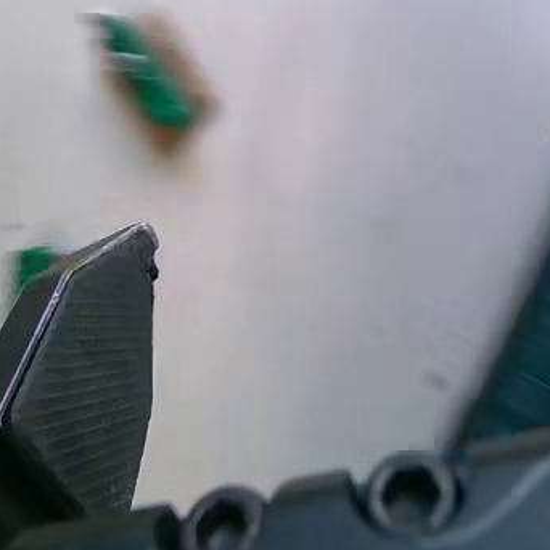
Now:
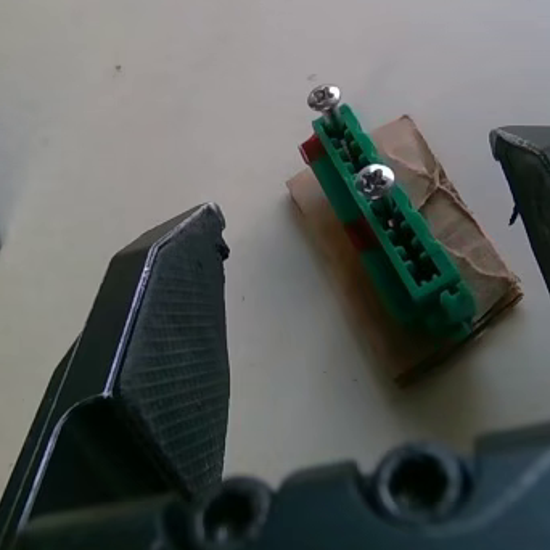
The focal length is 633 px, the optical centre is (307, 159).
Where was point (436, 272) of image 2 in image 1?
moved
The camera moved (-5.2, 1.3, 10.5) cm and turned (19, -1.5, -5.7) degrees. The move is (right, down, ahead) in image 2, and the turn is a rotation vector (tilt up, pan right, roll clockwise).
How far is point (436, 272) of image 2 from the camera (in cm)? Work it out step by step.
In image 1: it moved, so can't triangulate
Depth ≈ 10.2 cm
